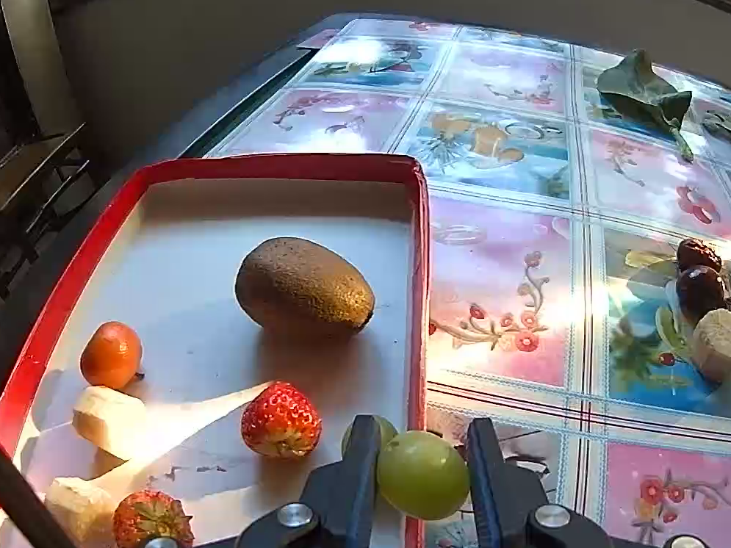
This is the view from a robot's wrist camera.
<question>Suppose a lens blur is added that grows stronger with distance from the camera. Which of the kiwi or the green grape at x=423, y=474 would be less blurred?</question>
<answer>the green grape</answer>
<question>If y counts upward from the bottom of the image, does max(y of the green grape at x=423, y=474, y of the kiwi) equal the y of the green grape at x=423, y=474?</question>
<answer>no</answer>
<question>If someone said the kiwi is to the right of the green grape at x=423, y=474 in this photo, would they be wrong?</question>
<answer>yes</answer>
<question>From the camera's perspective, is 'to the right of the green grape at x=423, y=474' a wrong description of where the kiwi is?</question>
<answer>yes</answer>
